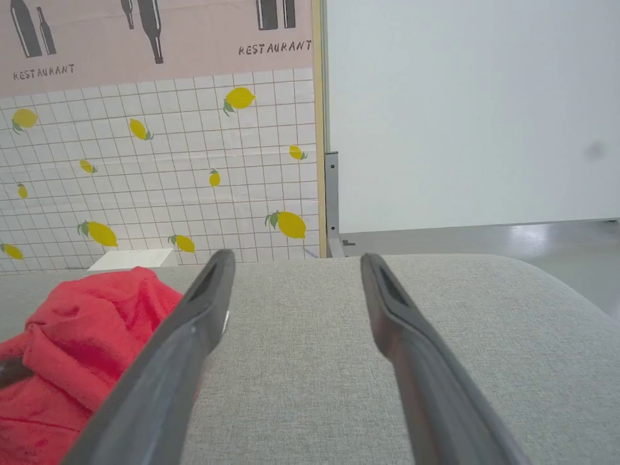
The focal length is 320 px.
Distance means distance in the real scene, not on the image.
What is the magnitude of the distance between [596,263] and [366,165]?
789 mm

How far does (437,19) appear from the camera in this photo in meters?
0.87

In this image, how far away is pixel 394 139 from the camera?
3.307 ft

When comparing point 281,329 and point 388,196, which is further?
point 388,196

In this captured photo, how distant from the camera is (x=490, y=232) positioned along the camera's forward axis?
3.871 ft

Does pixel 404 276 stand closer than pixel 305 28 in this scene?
Yes

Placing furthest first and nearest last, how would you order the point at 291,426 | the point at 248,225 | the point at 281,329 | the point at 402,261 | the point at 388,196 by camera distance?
the point at 388,196, the point at 248,225, the point at 402,261, the point at 281,329, the point at 291,426

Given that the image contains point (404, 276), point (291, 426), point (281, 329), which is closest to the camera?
point (291, 426)

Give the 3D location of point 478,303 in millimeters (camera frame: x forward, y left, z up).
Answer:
(353, -180, -76)

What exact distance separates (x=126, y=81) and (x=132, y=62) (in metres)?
0.05

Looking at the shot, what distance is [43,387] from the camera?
0.19 m

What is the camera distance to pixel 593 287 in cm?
93.6

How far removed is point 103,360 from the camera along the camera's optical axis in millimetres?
203

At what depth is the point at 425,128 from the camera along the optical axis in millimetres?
995

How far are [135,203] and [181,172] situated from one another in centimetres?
18.3

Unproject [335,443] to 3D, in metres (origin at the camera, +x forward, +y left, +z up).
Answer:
(0.215, -0.017, -0.142)

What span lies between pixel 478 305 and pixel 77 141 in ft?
3.29

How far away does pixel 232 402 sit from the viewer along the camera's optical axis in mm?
243

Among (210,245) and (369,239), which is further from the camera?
(369,239)

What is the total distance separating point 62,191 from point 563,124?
151.4cm

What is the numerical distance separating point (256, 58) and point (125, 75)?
1.097 ft

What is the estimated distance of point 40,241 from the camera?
37.88 inches

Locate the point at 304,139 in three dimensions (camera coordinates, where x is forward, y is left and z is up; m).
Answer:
(0.839, 0.013, 0.245)
